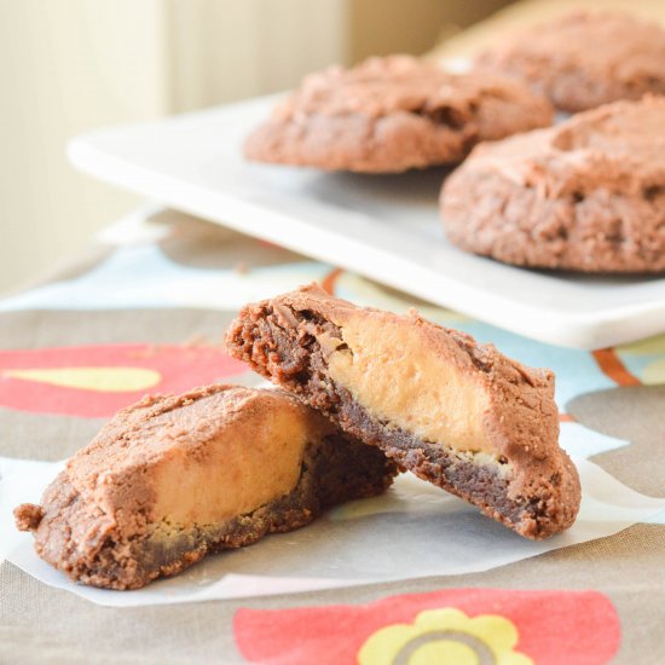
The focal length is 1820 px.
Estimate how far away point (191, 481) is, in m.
0.306
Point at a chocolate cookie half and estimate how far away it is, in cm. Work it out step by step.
Position in the image: (196, 484)
Edges: (18, 527), (377, 451)
Span in pixels = √((377 - 18)² + (527 - 451)²) = 367 px
Real span ≈ 6.3 cm
Distance = focal length × real span / span in pixels = 1820 × 6.3 / 367 = 31.2 cm
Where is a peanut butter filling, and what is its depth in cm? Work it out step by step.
Position in the image: (409, 382)
Edges: (321, 336), (496, 451)
Span in pixels = √((496 - 321)² + (451 - 336)²) = 209 px
Real span ≈ 3.6 cm
Distance = focal length × real span / span in pixels = 1820 × 3.6 / 209 = 31.3 cm
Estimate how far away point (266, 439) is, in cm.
31.6
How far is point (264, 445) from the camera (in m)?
0.316
